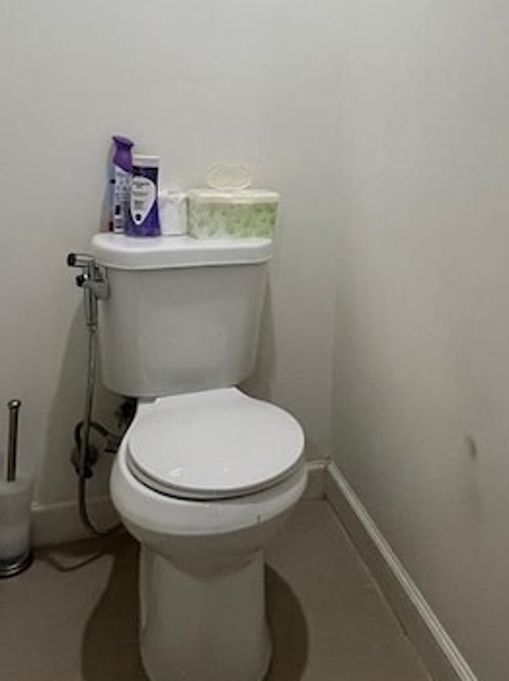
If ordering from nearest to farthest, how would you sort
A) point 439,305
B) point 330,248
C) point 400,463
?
1. point 439,305
2. point 400,463
3. point 330,248

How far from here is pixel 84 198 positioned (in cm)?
169

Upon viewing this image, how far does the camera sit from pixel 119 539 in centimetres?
197

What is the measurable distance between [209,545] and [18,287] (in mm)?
840

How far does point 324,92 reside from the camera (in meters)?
1.70

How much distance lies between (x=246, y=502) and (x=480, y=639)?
19.2 inches

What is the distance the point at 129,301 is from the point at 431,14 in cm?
95

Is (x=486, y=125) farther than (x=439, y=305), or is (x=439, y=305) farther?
(x=439, y=305)

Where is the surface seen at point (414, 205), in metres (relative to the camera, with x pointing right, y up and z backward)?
(0.35, 0.30, -1.35)

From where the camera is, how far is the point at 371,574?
1763 millimetres

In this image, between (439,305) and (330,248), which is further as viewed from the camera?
(330,248)

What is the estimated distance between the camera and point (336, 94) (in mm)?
1707

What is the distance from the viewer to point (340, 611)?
1.67m

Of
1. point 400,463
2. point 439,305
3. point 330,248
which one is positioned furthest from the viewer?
point 330,248

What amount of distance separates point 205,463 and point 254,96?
938mm

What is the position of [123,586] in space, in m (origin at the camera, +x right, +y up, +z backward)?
(-0.28, -0.53, -1.81)

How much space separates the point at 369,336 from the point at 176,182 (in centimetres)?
65

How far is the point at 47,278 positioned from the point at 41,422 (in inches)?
14.8

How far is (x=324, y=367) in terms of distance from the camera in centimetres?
200

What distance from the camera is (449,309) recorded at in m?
1.25

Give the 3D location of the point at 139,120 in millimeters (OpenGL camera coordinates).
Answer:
(-294, 583, -1641)

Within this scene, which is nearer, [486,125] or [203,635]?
[486,125]

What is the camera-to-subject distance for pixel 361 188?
1.63 metres
